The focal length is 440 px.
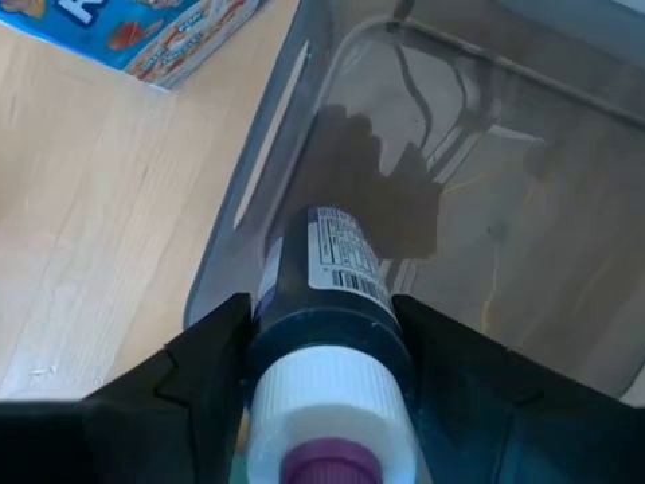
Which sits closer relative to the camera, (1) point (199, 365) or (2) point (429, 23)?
(1) point (199, 365)

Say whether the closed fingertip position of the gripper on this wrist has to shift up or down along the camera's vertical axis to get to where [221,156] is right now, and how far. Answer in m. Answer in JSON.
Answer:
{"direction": "up", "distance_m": 0.054}

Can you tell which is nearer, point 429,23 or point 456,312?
point 429,23

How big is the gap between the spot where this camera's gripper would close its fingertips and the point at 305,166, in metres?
0.09

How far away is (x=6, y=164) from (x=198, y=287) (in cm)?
10.1

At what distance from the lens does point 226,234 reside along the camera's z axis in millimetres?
190

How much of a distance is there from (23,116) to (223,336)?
0.17m

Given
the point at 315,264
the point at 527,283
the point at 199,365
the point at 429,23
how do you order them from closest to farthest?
the point at 199,365, the point at 315,264, the point at 429,23, the point at 527,283

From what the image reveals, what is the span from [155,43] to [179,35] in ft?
0.04

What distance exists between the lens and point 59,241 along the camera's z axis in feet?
0.62

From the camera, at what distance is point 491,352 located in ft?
0.25

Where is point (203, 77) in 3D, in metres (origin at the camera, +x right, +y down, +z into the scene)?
(-0.050, -0.068, 0.177)

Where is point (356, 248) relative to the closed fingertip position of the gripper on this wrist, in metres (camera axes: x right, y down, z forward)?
(0.008, -0.016, 0.005)

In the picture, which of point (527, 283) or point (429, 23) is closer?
point (429, 23)

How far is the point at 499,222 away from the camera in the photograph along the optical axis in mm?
192

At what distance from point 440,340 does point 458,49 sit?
138 millimetres

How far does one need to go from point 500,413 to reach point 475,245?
137 millimetres

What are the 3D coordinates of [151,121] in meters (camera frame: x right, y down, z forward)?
(-0.073, -0.051, 0.180)

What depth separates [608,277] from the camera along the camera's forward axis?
0.20m

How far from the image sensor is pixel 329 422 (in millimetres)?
67

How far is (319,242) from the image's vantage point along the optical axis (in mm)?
114

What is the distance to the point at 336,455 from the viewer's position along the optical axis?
0.07 meters

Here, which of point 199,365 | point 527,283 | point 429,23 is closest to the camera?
point 199,365

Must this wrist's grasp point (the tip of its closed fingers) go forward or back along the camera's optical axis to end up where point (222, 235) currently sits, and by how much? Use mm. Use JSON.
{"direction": "forward", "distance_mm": 81}

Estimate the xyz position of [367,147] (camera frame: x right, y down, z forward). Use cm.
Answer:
(1.8, -3.9, 18.4)

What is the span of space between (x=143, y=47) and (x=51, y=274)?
0.393 ft

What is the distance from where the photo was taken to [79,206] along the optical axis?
0.611 ft
